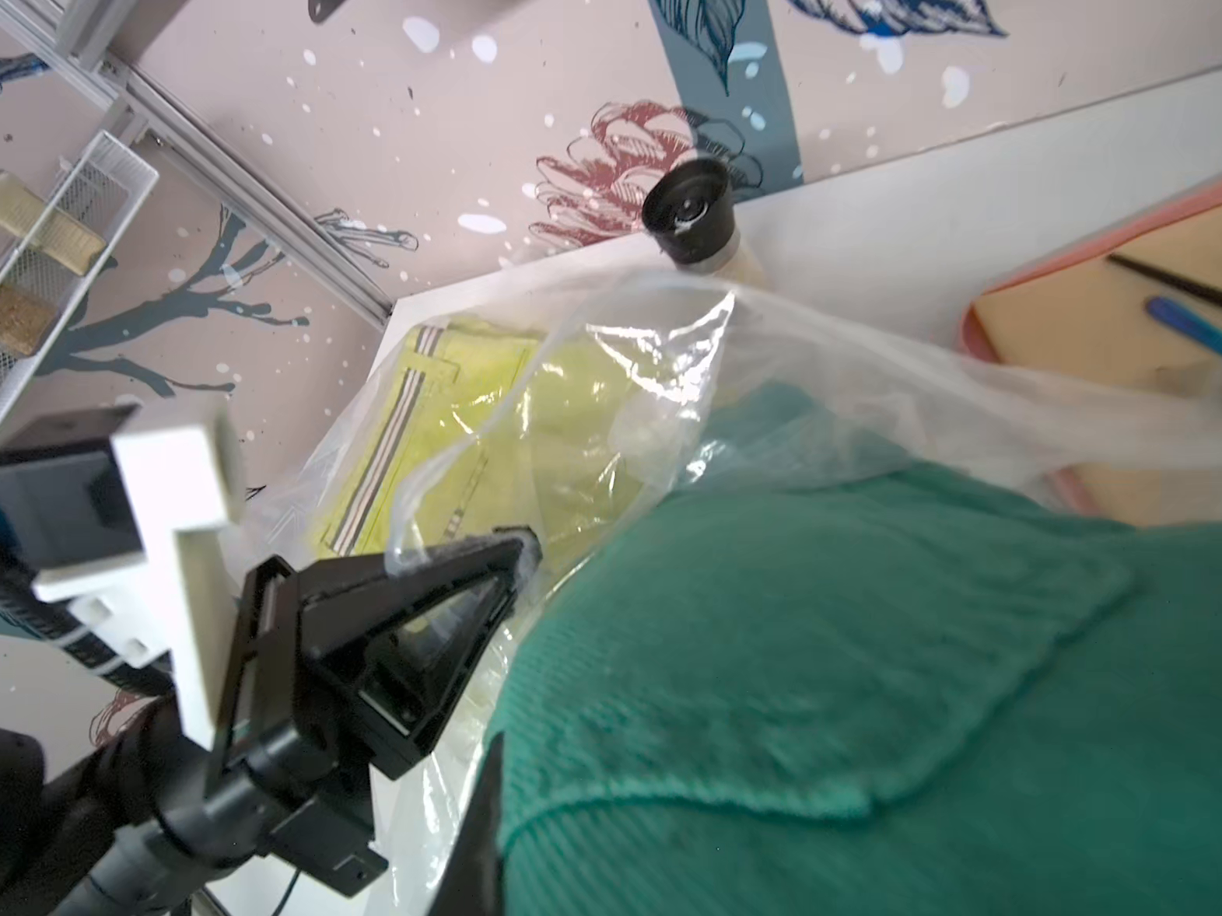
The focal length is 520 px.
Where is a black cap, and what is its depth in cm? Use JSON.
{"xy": [686, 208], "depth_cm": 37.1}
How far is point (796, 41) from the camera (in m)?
0.419
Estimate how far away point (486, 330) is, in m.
0.418
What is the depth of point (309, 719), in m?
0.144
